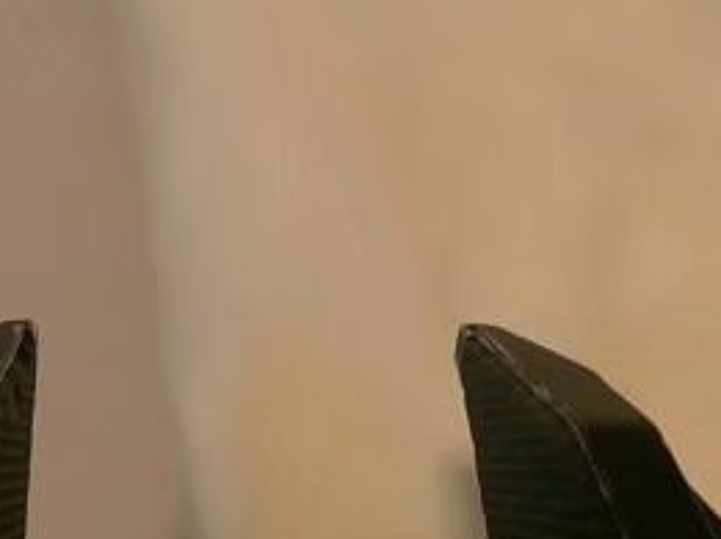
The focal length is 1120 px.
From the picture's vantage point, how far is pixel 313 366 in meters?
0.185

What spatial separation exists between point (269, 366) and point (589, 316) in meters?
0.051

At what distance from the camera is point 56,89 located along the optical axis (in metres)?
0.256

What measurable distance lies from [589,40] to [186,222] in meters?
0.085

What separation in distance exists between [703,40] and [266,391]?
4.24 inches

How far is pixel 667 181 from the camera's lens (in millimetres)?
202

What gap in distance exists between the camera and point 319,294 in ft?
0.629

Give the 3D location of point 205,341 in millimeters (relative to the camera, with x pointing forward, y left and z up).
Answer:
(189, 26, -12)

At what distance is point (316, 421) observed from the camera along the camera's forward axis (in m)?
0.180

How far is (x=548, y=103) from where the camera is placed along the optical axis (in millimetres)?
213

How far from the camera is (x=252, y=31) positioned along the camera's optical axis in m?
0.227

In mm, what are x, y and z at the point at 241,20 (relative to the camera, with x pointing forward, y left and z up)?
(229, 25, 51)

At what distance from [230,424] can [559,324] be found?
2.15 inches

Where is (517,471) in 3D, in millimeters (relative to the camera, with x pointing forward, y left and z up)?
(103, -13, -18)

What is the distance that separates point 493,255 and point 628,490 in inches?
4.32

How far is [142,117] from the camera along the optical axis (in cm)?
22.1

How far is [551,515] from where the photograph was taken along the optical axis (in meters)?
0.095
